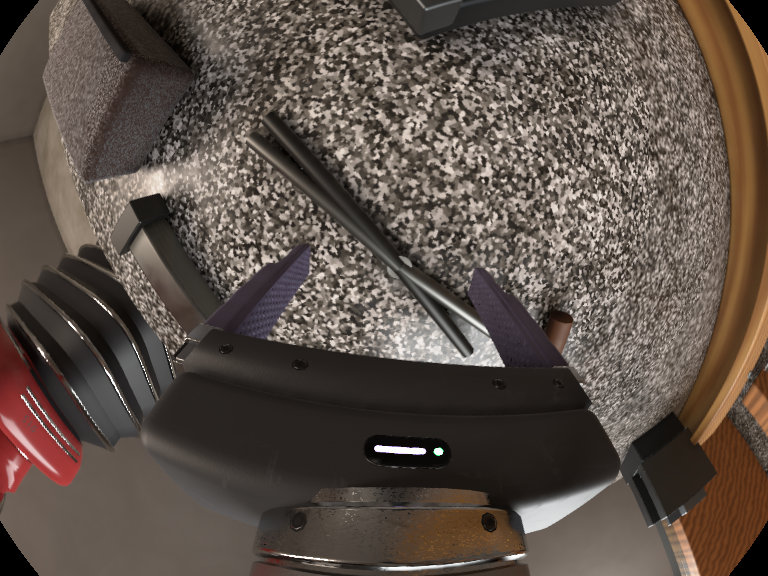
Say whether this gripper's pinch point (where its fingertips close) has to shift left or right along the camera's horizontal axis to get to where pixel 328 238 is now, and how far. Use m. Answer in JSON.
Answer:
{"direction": "left", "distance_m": 0.058}

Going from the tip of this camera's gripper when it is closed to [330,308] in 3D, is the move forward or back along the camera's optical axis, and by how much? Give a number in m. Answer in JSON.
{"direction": "forward", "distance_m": 0.070}

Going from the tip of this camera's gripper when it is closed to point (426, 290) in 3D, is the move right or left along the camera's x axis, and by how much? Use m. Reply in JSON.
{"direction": "right", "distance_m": 0.033}

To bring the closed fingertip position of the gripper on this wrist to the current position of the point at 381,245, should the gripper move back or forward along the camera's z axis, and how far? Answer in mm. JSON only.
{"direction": "forward", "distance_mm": 20}

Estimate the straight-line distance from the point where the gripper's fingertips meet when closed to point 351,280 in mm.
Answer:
68

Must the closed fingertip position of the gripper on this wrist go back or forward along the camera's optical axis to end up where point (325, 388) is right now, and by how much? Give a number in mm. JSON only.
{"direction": "back", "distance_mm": 143}

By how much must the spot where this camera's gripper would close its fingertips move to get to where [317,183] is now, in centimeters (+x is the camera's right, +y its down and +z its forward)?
(-6.1, -7.3, 0.1)

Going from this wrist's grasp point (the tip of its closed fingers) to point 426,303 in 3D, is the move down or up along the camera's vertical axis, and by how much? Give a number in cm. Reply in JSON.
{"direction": "down", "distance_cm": 2.9}

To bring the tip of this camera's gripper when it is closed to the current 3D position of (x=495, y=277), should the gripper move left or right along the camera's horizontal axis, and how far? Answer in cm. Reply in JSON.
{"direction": "right", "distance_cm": 10.6}

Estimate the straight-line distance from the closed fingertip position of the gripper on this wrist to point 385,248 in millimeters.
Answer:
29

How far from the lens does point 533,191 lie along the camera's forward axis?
21.8 centimetres

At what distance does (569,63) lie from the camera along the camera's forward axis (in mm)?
155

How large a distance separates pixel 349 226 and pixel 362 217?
0.013m

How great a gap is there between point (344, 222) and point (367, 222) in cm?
1.9

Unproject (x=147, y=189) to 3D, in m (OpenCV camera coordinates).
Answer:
(-0.280, -0.117, 0.218)

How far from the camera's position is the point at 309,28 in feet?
0.514

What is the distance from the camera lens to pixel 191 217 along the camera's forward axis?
0.235 metres

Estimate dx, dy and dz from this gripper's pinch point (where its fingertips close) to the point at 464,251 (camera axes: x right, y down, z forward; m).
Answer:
(0.070, -0.020, 0.039)

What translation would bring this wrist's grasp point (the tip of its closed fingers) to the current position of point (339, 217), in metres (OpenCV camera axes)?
(-0.043, -0.045, 0.011)

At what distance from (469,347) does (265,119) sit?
0.980ft
